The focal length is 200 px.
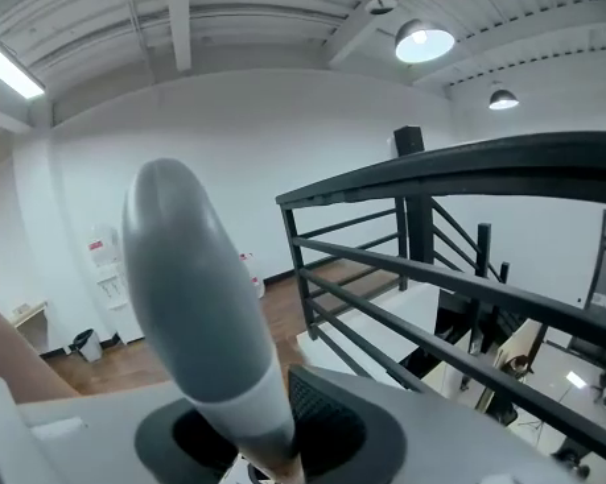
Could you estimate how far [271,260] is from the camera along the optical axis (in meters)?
2.47

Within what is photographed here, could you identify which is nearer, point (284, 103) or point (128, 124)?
point (128, 124)

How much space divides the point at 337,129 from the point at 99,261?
3.26 m

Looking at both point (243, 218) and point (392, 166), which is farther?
point (243, 218)

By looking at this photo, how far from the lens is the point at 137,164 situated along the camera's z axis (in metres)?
1.65

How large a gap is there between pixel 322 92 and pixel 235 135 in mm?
1349

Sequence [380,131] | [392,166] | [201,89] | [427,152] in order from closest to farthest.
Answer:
[427,152], [392,166], [201,89], [380,131]

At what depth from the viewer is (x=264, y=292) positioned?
229.6 centimetres

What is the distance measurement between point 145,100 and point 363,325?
9.840ft

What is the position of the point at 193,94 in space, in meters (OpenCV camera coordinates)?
(-1.152, -1.697, 1.782)

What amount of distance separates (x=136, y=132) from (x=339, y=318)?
8.819 ft

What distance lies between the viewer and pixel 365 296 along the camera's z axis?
1440 millimetres

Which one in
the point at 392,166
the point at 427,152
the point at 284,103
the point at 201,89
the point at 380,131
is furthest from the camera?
the point at 380,131

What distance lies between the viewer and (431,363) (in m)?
2.12

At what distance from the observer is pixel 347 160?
8.913ft

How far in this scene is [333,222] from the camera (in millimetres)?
2764

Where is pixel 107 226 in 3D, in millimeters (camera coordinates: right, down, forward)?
(-2022, -229, 1521)

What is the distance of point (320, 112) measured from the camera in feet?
8.04

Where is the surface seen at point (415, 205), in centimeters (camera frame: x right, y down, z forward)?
(86.3, -29.4, 146.4)

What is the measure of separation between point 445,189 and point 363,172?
0.19 m

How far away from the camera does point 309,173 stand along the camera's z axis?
8.228ft

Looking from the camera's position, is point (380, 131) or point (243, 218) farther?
point (380, 131)

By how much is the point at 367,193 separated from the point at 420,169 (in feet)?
0.52
